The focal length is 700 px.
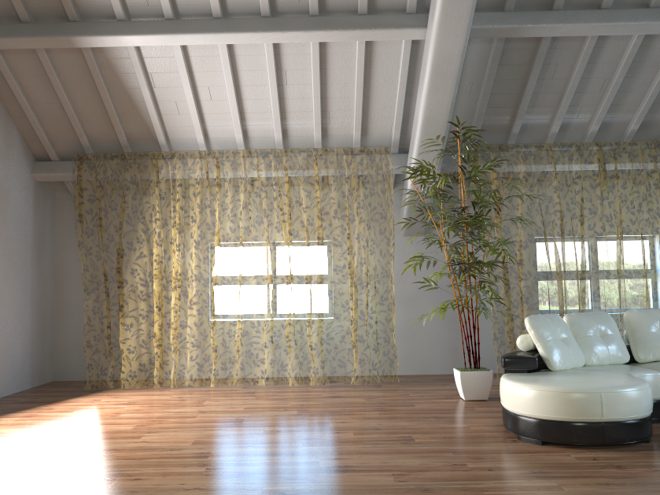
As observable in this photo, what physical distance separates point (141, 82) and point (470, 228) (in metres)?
3.47

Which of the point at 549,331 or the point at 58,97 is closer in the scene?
the point at 549,331

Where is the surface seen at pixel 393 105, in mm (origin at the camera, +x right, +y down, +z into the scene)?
(664, -1478, 7259)

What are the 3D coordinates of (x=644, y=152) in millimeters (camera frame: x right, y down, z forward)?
(5572, -1688, 12422)

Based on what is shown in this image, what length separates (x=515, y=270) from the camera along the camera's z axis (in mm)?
12985

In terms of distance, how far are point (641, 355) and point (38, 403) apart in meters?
5.32

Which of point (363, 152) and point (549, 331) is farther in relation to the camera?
point (363, 152)

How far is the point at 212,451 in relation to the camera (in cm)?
440

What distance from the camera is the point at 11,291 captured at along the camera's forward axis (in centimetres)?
722

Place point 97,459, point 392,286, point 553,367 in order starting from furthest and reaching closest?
point 392,286 > point 553,367 > point 97,459

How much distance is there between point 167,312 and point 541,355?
1208 cm

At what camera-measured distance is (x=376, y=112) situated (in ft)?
24.1

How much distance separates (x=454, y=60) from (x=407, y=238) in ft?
9.52

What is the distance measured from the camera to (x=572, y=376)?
4.77 metres

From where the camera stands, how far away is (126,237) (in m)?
16.6

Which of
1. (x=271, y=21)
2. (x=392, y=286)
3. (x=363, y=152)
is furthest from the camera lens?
(x=363, y=152)

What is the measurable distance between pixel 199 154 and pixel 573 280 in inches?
336

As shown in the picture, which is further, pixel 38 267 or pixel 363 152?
pixel 363 152

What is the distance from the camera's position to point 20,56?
21.5 ft

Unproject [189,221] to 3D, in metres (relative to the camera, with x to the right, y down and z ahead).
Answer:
(-3.28, -0.61, 16.19)

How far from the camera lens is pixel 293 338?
1448 centimetres

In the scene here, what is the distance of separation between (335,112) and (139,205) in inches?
401

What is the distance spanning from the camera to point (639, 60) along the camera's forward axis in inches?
267
